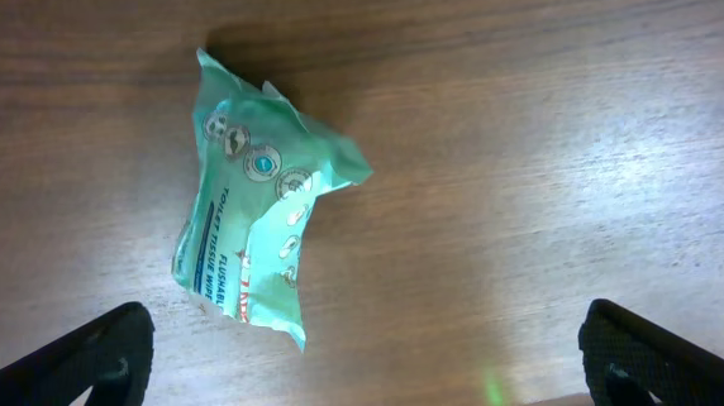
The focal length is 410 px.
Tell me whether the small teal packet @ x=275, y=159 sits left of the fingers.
Yes.

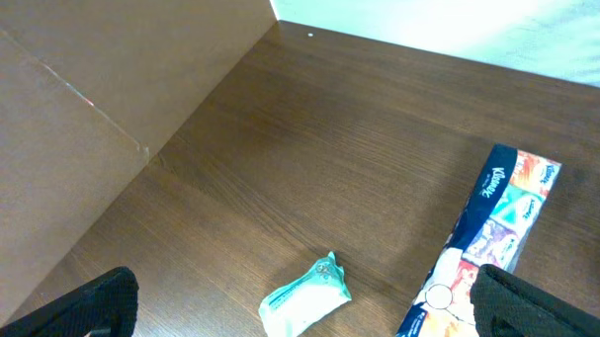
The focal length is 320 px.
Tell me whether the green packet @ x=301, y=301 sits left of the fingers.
Yes.

